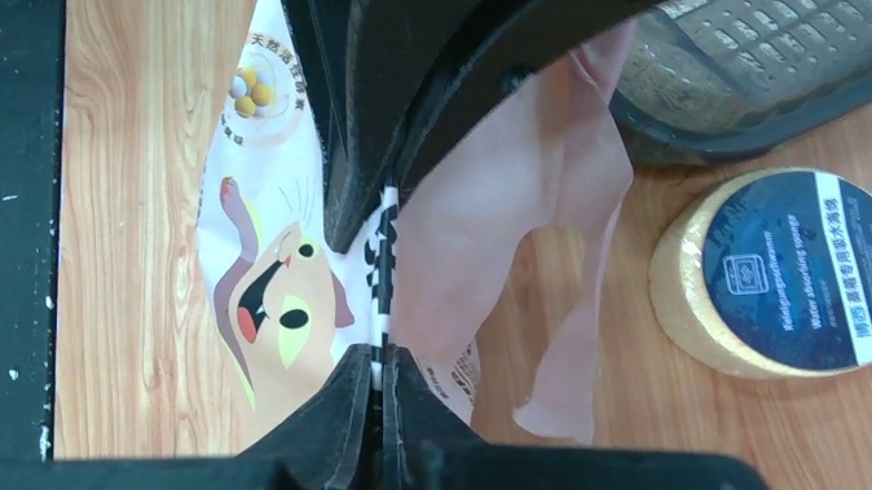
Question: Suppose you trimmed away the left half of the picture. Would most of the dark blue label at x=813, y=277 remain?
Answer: yes

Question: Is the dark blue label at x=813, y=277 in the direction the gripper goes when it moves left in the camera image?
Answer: no

